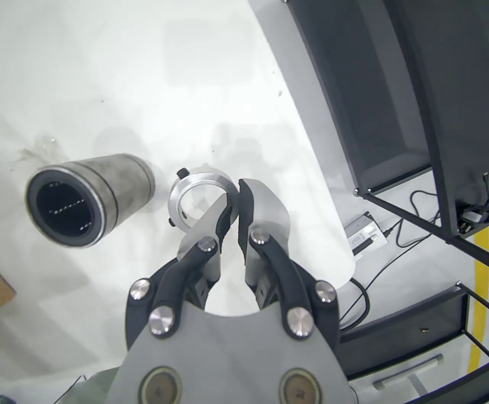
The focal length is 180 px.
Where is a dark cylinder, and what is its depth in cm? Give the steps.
Location: (75, 202)
Edge pixels: (85, 160), (97, 241)
Apparent size = sqrt((97 - 85)^2 + (241 - 160)^2) = 82 px
True size ≈ 4.9 cm
Distance = focal length * true size / apparent size = 180 * 4.9 / 82 = 10.8 cm
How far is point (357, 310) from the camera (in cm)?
96.0
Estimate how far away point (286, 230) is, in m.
0.099
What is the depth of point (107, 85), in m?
0.139
